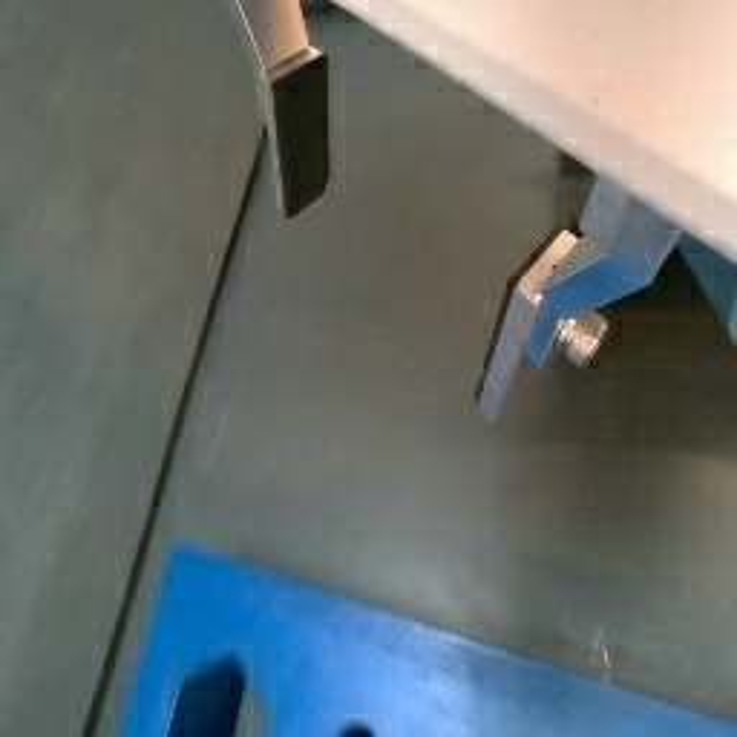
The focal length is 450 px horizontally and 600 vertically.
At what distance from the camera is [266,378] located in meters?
0.269

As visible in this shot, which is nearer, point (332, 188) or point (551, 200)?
point (551, 200)

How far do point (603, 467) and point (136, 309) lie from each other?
25.9 centimetres

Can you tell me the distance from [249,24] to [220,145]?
0.207 m

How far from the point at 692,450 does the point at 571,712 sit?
111 millimetres

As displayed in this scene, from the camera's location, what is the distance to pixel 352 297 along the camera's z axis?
0.886 feet

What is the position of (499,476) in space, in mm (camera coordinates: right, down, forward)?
(66, 37, 212)

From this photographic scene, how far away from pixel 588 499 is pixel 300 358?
160 millimetres

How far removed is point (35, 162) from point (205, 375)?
12.9cm

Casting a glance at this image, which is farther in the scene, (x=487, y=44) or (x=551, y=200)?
(x=551, y=200)

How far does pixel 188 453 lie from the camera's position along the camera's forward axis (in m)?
0.268

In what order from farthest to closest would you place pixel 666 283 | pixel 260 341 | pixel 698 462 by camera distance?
pixel 260 341, pixel 666 283, pixel 698 462

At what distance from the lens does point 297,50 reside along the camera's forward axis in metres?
0.133

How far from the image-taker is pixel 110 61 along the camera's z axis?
0.928ft

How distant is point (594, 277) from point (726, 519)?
0.141 meters

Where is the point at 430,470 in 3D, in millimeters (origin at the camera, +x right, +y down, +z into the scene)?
(35, 37, 223)

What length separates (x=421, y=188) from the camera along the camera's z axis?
282mm

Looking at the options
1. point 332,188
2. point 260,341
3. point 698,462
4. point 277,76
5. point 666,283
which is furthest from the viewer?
point 332,188

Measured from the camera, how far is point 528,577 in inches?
7.66

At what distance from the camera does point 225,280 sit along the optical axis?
30.5cm

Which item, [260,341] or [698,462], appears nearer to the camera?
[698,462]

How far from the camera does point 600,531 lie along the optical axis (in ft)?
0.631

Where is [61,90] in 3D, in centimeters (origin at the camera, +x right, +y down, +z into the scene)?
(-17.7, -12.5, 26.5)
